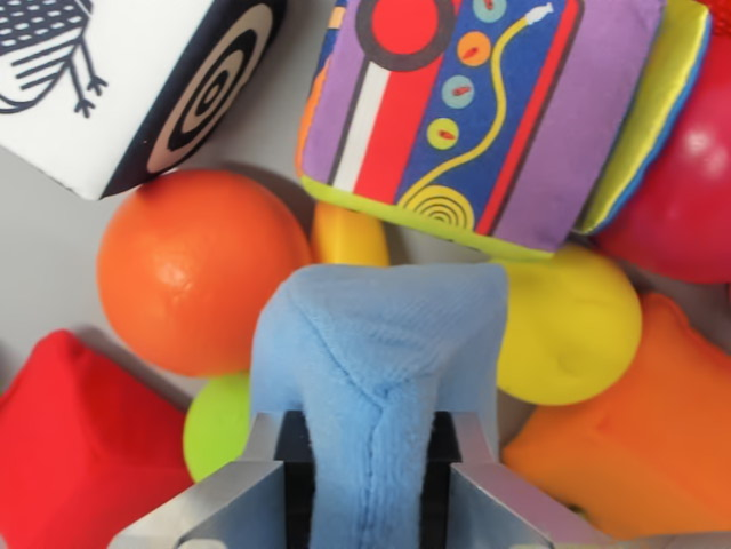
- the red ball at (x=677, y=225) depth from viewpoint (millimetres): 175
